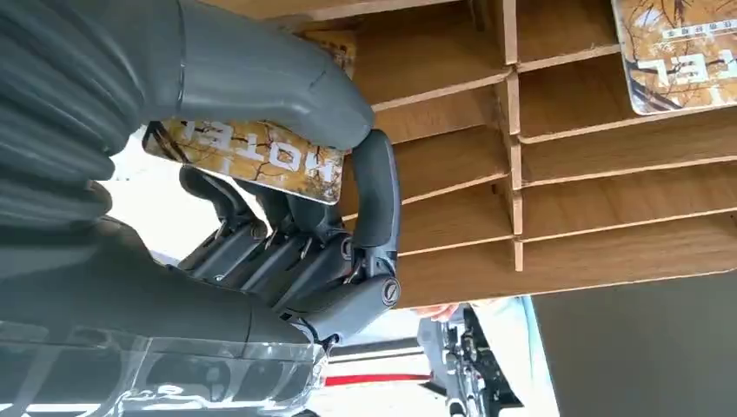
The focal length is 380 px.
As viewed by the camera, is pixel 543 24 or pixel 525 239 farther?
pixel 525 239

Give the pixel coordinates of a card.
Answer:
[253,156]

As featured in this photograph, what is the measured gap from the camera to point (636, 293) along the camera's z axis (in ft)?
0.819

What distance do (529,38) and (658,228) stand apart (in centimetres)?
11.9

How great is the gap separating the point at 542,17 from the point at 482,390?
2071 millimetres

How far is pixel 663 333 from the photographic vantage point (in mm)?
228

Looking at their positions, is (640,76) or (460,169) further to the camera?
(460,169)

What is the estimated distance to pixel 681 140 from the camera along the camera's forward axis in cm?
14.1

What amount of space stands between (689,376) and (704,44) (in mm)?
194

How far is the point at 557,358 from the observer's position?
24.1 centimetres

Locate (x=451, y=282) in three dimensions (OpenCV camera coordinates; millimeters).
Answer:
(42, 37, 194)

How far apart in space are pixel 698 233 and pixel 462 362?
2007 mm

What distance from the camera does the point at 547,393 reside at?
0.775m

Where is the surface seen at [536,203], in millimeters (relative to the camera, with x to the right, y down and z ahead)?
(75, -3, 168)

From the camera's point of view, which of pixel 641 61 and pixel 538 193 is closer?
pixel 641 61

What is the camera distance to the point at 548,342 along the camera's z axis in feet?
0.819

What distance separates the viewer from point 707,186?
15.3cm

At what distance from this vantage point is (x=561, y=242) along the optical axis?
0.186 meters
